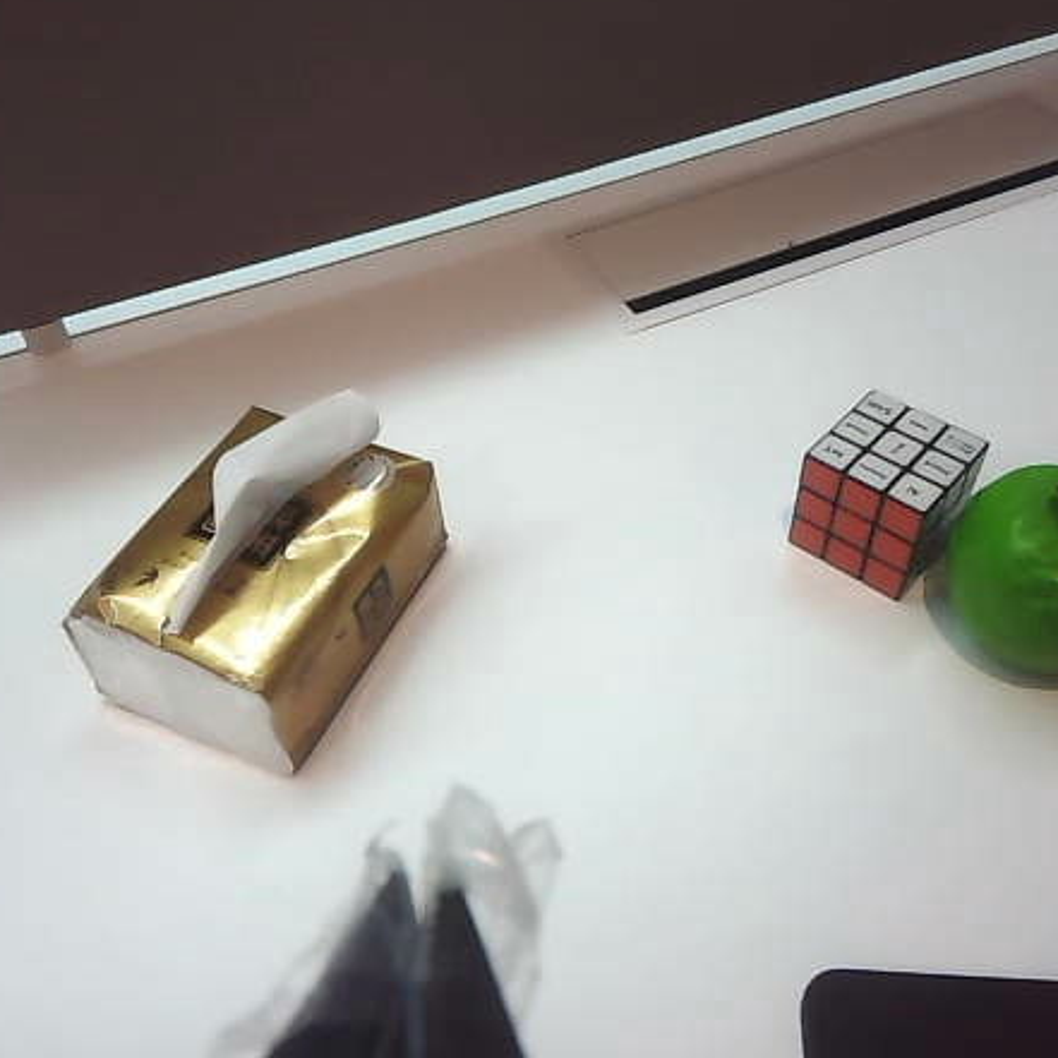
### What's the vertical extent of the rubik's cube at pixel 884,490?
It stands 5.8 cm high.

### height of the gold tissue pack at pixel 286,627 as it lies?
It stands 6.6 cm high.

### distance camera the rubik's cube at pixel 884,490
The camera is 45.6 cm from the rubik's cube at pixel 884,490.

